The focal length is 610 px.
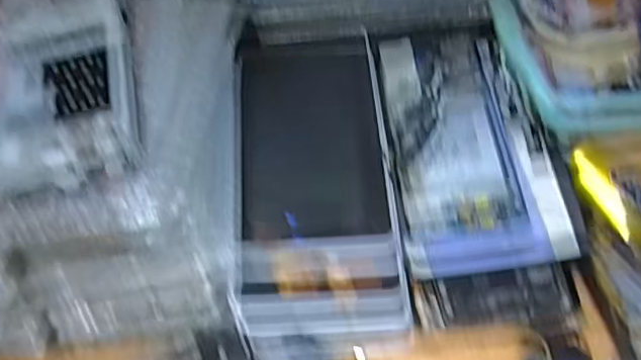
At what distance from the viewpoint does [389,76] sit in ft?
1.38

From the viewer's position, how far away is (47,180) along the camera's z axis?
27.5 cm

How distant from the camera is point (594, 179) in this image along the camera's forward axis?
377mm

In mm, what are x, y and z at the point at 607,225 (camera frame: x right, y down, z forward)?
(178, 28, 377)

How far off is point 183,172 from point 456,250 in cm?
16.7

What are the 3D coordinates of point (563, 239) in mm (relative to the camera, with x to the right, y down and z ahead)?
(142, 35, 354)

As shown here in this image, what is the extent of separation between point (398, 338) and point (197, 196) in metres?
0.15

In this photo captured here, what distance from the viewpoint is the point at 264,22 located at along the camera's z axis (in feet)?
1.34

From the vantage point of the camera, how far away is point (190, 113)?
312 mm

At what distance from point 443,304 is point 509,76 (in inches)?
6.37

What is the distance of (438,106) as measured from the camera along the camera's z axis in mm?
403

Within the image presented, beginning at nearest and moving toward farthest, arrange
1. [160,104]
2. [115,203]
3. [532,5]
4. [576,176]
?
[115,203]
[160,104]
[576,176]
[532,5]

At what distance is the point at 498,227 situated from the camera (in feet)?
1.16

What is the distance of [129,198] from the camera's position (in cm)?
26.7

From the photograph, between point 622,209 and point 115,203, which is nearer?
point 115,203

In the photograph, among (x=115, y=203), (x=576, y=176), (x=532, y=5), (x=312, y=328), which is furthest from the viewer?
(x=532, y=5)

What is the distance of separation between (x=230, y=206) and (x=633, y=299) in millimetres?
246

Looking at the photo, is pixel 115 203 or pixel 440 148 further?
pixel 440 148

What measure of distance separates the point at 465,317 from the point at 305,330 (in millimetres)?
98

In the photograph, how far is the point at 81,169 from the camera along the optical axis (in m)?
0.28

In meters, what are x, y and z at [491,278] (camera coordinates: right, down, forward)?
(0.103, 0.059, 0.365)

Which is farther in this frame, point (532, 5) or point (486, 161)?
point (532, 5)

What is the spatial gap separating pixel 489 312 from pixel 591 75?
8.20 inches
